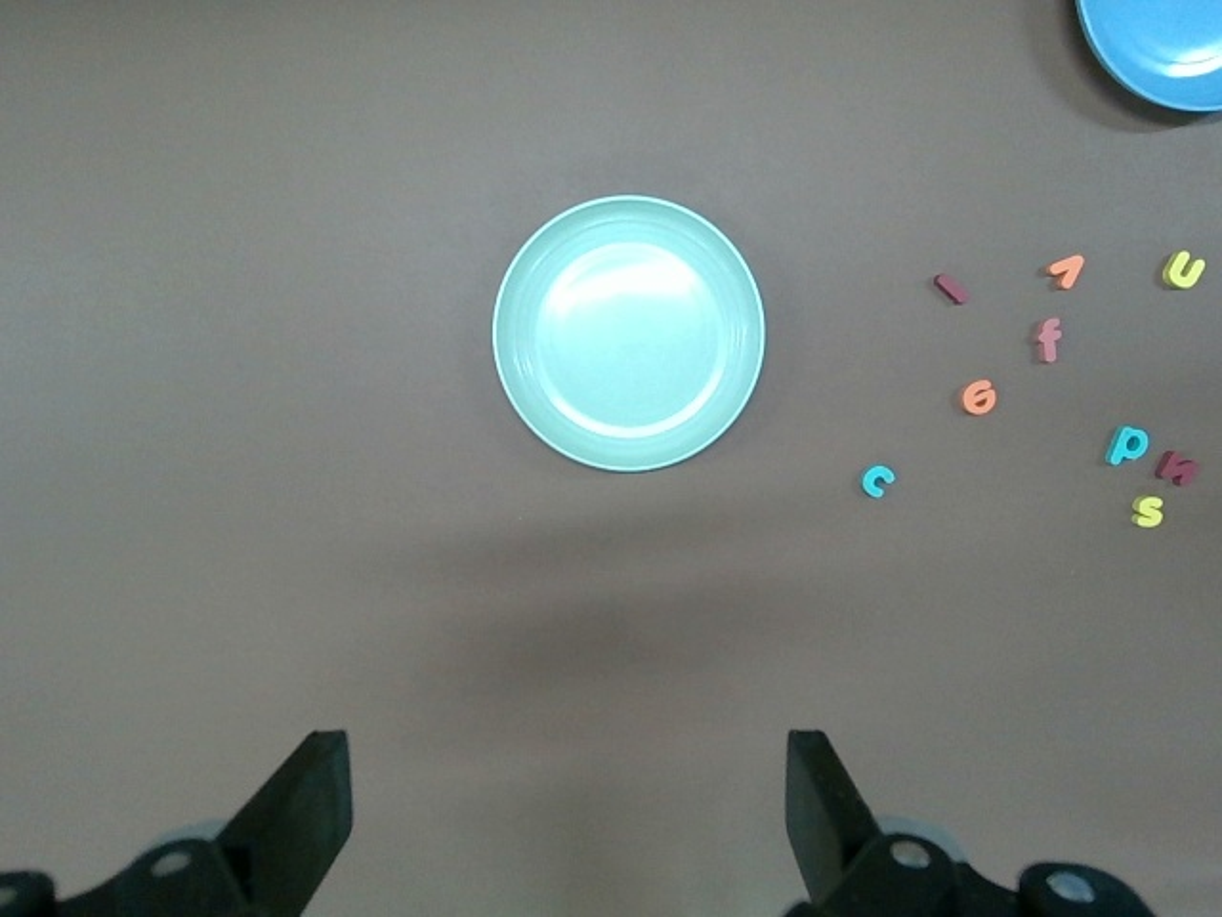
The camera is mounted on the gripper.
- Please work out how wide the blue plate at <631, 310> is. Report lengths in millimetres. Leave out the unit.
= 198
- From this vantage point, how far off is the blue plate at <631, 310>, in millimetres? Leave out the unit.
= 553
